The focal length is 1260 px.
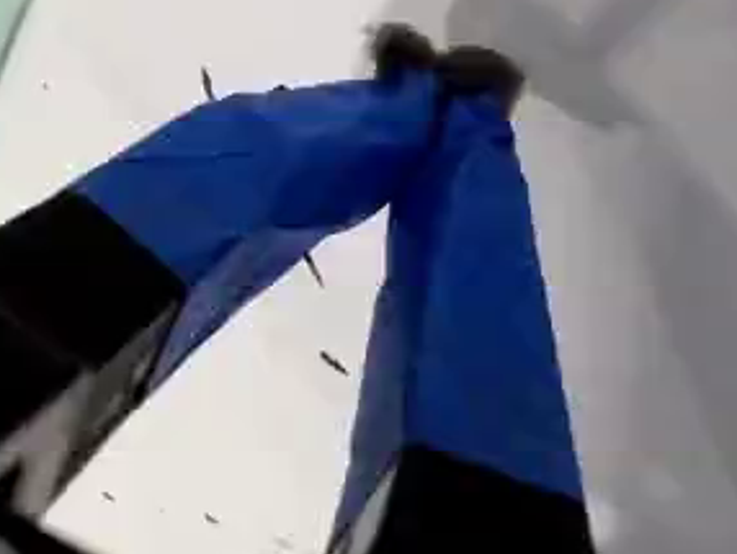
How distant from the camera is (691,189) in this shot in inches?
6.17

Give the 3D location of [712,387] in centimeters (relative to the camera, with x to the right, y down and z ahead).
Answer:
(4.5, 1.4, 16.5)

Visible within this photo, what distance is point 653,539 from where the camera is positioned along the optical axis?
18.0 centimetres

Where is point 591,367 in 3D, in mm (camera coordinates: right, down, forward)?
(31, 13, 178)

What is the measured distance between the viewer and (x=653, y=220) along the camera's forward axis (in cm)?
16.4

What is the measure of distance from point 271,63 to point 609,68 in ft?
0.21

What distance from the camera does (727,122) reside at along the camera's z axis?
150 millimetres

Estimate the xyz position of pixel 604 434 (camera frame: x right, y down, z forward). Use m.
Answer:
(0.034, 0.022, 0.180)

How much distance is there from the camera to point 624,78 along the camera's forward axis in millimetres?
158

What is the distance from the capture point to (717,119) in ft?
0.49

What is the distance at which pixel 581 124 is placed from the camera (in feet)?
0.54

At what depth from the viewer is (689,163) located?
0.511ft

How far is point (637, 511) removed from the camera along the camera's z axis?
0.592 feet
